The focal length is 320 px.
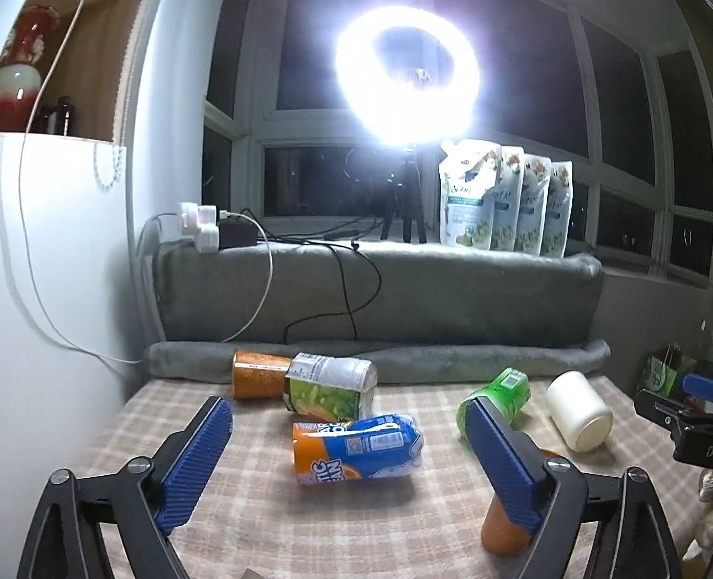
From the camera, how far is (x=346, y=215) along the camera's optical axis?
48.93 inches

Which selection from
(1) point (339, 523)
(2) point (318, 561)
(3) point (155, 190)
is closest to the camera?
(2) point (318, 561)

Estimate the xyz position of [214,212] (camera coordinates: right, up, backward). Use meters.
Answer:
(-0.226, 0.127, -0.458)

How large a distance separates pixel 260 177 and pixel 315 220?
0.28 meters

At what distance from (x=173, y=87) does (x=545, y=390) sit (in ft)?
3.03

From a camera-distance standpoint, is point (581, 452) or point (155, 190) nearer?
point (581, 452)

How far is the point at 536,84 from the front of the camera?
3.488 feet

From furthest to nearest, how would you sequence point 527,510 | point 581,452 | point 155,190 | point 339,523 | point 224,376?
1. point 155,190
2. point 224,376
3. point 581,452
4. point 339,523
5. point 527,510

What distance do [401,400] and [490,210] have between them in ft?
1.30

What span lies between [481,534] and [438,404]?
0.22m

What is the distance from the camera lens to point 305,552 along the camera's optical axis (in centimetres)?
19.0

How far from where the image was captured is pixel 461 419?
336mm

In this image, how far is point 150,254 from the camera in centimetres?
48.4

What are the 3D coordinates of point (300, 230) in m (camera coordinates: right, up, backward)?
(-0.222, 0.234, -1.224)

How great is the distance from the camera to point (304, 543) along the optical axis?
7.82 inches

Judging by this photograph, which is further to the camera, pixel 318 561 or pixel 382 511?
pixel 382 511

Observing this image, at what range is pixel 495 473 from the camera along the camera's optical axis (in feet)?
0.26

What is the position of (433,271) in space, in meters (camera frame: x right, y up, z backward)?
(0.118, 0.028, -0.474)

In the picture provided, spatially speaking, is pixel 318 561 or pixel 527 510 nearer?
pixel 527 510

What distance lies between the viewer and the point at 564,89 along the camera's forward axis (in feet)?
3.50

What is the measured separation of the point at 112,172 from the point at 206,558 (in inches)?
21.13

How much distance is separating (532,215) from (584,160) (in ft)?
3.46

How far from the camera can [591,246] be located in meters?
1.25
